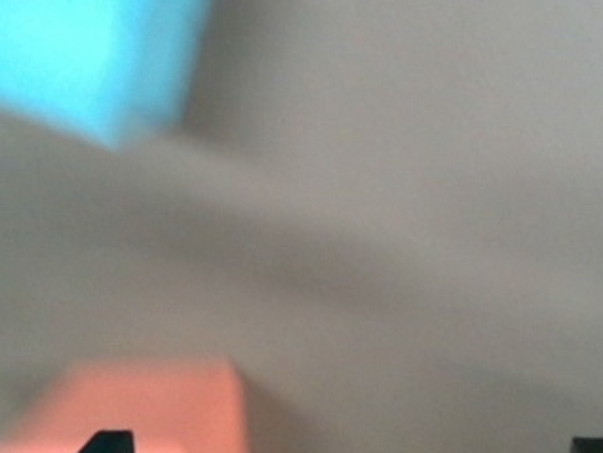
- Which is the far one, the spot at (491, 450) or the spot at (326, 4)?
- The spot at (491, 450)
- Estimate the distance from the camera to the spot at (206, 73).
- 0.261 m
- Compare the spot at (489, 18) with the spot at (322, 375): which one is closer to the camera?
- The spot at (489, 18)
- What is the distance between the camera and the spot at (170, 280)?
- 0.286 m
